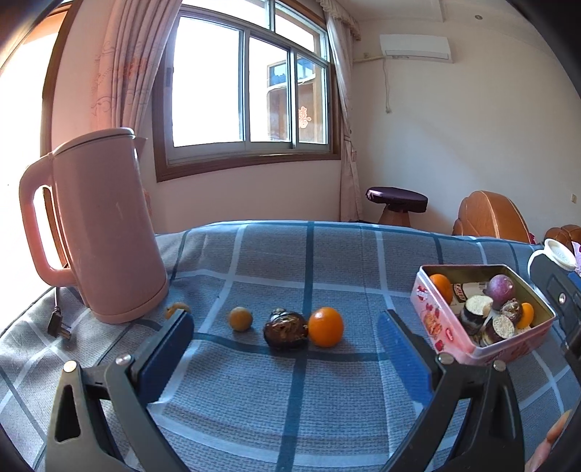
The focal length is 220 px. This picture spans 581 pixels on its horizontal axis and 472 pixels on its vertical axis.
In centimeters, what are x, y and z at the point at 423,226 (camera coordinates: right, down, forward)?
(156.6, -24.5, 213.3)

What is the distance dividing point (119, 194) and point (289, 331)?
0.234 metres

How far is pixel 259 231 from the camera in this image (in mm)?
333

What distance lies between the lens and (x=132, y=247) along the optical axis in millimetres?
221

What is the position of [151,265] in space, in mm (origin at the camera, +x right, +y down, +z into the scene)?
(-172, 22, 253)

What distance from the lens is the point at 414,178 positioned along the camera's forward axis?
6.609ft

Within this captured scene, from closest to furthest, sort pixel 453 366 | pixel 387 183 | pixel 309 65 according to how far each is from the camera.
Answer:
pixel 453 366
pixel 309 65
pixel 387 183

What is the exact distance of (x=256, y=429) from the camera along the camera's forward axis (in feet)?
0.400

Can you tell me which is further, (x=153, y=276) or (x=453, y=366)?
(x=153, y=276)

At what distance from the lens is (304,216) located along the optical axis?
1.886m

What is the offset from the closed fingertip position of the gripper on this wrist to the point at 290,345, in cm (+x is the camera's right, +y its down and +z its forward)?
(0.6, 5.5, 6.2)

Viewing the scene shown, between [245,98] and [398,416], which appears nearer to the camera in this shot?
[398,416]

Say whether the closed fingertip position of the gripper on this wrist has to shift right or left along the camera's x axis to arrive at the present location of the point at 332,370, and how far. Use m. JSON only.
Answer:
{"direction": "right", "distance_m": 0.043}

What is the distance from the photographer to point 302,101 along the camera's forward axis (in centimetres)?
165.3

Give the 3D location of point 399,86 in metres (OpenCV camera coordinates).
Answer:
(1.242, -1.736, 1.671)

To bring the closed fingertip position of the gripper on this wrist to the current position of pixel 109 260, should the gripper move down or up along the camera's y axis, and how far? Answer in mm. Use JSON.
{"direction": "up", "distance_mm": 21}

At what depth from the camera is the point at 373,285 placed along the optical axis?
277mm

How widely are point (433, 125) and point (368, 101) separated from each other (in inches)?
30.23

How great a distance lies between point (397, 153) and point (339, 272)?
92.07 inches

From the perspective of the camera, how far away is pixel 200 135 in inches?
41.86

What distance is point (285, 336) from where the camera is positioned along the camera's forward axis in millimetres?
192

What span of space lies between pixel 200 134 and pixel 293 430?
130.1 cm

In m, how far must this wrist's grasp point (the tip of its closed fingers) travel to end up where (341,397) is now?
0.099

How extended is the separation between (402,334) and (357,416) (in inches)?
3.98

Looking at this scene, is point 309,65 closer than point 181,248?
No

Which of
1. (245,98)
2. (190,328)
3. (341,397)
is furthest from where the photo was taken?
(245,98)

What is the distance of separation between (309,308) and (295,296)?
2.7 centimetres
